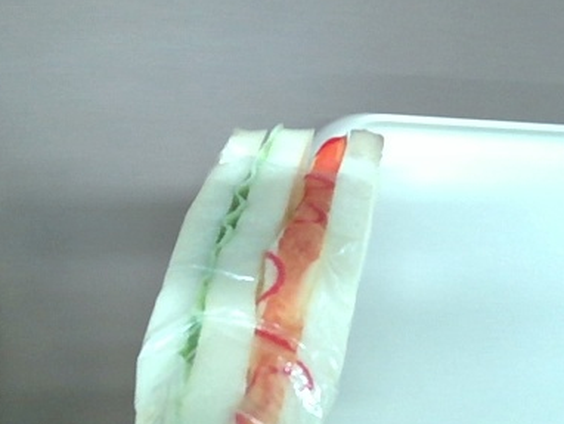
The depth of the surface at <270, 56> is 28cm.
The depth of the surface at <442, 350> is 30cm.
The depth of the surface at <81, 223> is 28cm.
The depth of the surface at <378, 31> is 28cm.
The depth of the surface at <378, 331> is 30cm.
